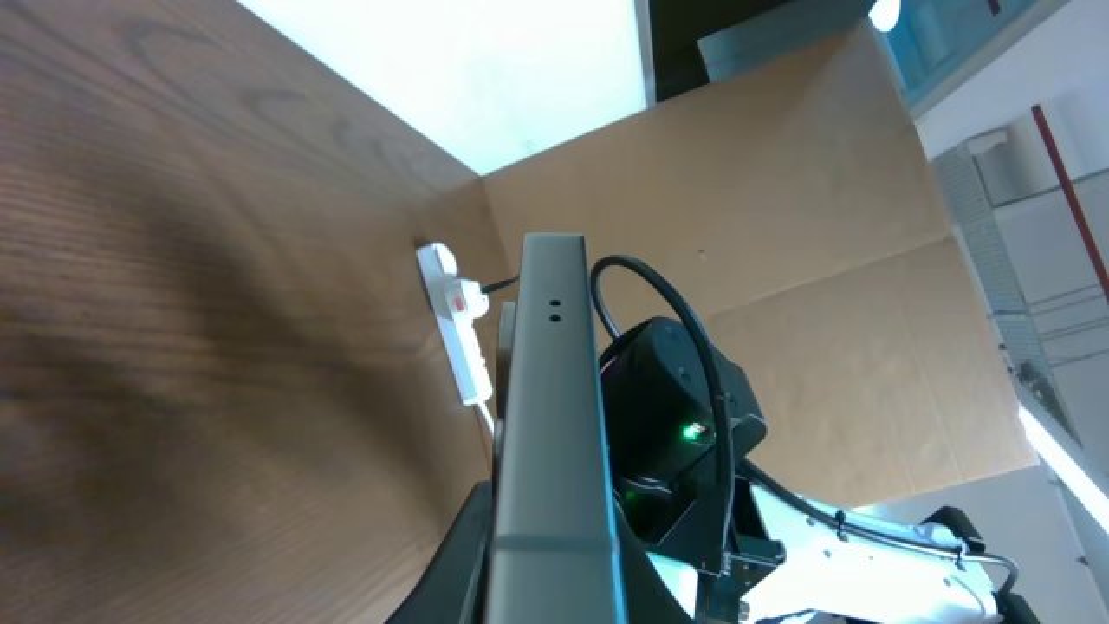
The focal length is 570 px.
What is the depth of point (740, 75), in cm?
99.5
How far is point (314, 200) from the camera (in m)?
0.519
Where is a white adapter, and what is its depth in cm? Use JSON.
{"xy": [460, 302], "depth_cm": 69.3}
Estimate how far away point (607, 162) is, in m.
1.043
